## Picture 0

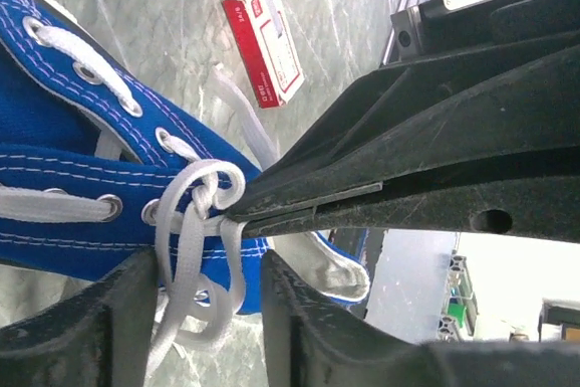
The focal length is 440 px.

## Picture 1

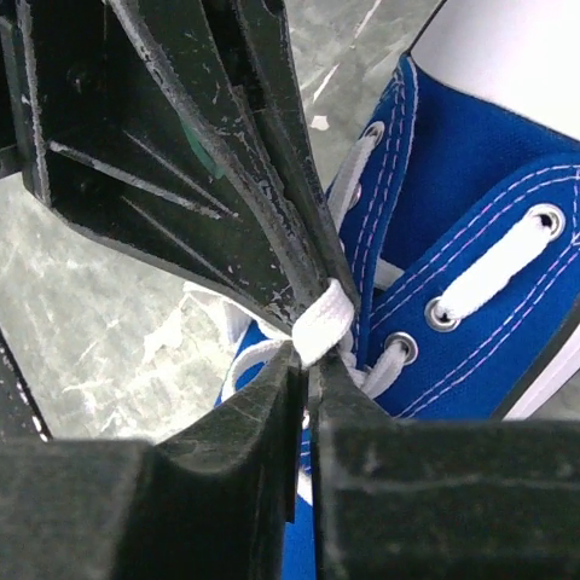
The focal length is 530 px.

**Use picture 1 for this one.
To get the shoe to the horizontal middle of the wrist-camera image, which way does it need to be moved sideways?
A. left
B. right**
A. left

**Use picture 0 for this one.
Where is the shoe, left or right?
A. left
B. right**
A. left

